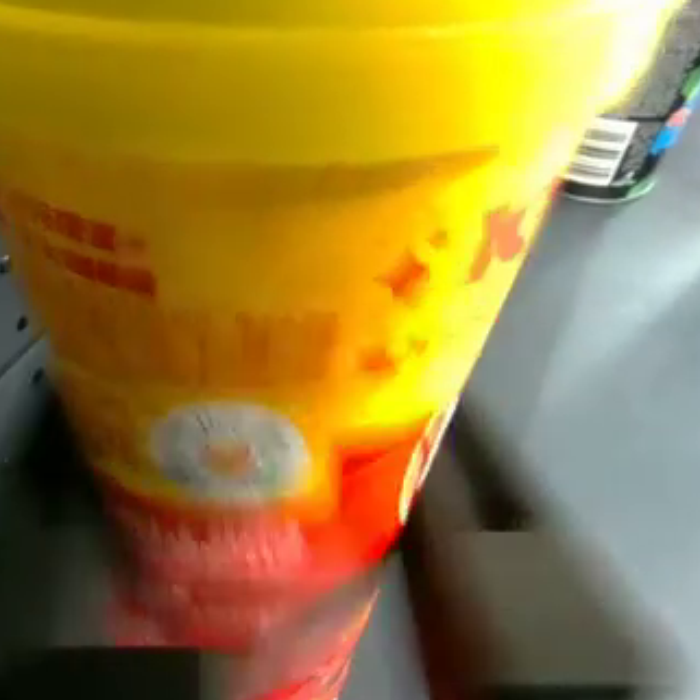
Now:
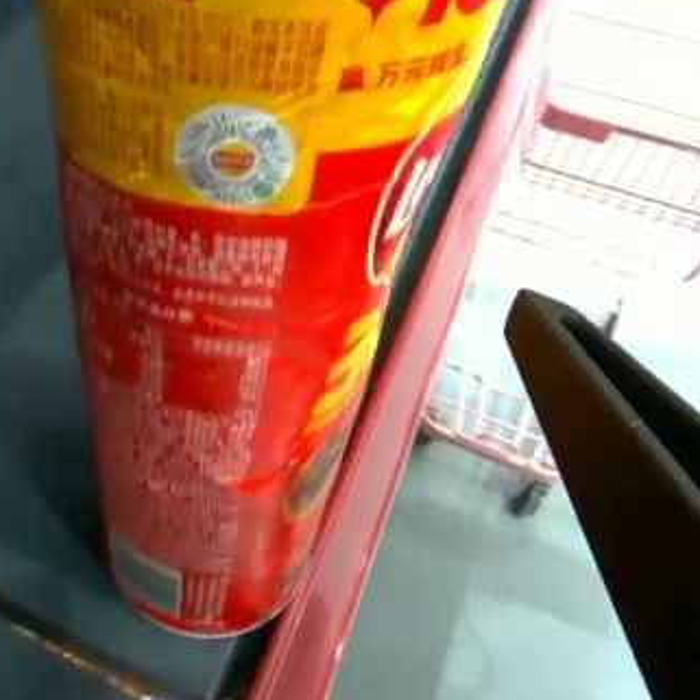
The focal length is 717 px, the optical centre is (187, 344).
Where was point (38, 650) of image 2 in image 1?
out of view
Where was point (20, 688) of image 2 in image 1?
out of view
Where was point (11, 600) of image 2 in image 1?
out of view
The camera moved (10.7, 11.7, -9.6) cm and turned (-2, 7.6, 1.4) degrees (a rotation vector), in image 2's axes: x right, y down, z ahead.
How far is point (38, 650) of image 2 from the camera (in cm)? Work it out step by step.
Match in image 1: out of view, so can't triangulate
Estimated depth: about 21.7 cm
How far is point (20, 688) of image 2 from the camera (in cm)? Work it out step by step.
Match in image 1: out of view, so can't triangulate
Estimated depth: about 20.9 cm
